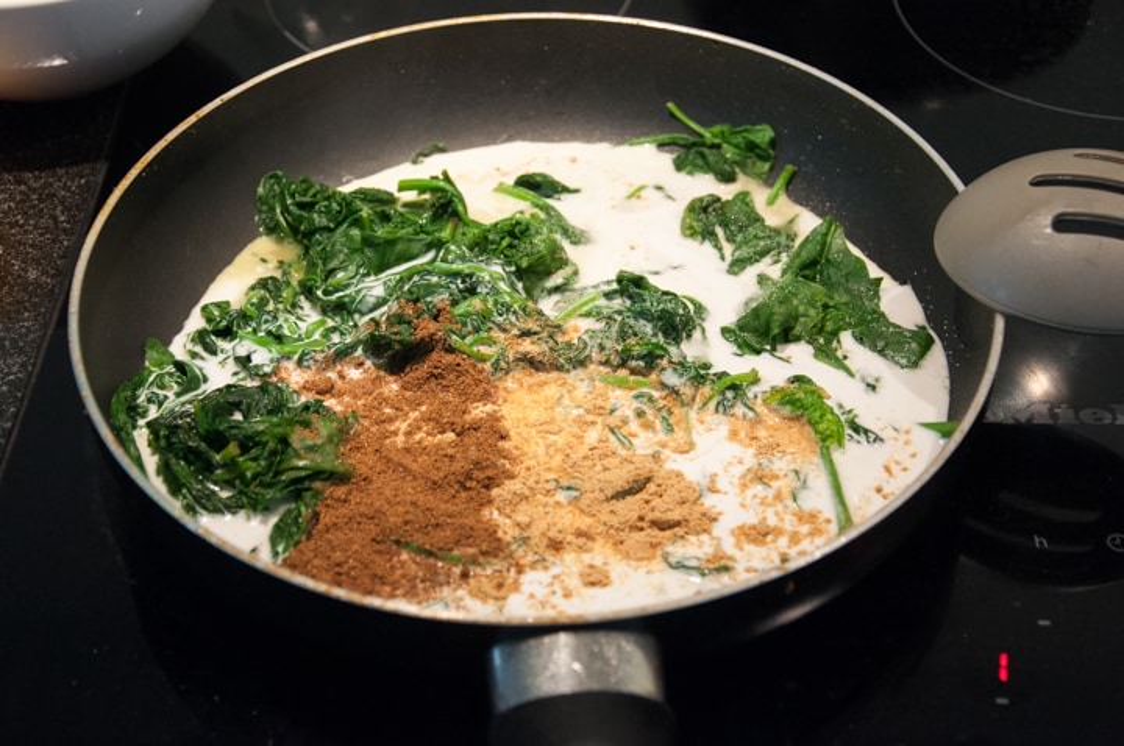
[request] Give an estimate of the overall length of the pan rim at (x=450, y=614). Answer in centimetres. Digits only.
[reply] 26.2
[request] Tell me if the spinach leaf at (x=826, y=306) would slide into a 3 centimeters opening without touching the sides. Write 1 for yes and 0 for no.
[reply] 0
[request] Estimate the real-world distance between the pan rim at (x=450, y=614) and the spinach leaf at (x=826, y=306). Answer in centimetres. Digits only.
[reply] 20.1
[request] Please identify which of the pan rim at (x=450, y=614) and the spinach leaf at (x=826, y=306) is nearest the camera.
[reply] pan rim
